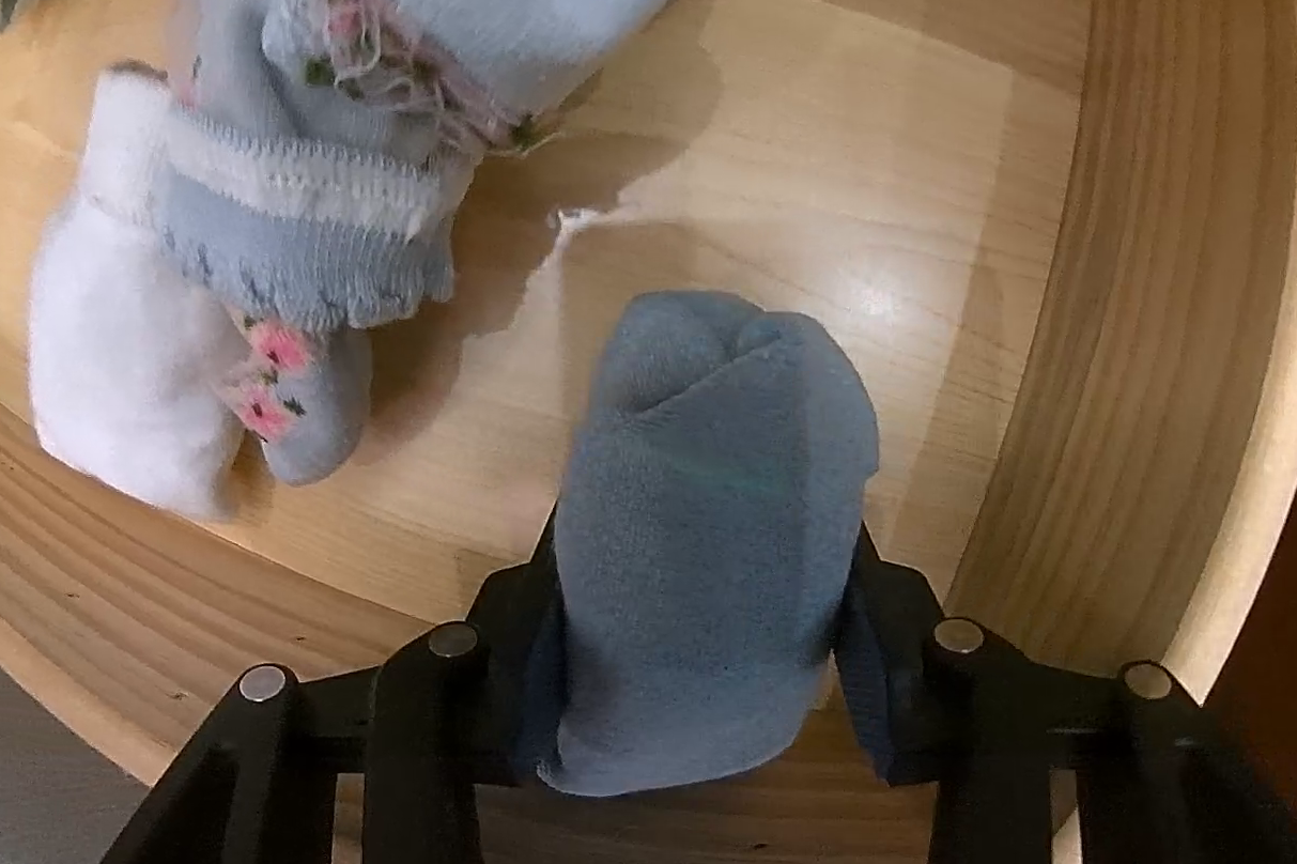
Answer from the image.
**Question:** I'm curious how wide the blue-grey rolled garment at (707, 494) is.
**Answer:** 4.4 cm.

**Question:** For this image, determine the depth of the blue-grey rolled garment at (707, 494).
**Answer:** 8.7 cm.

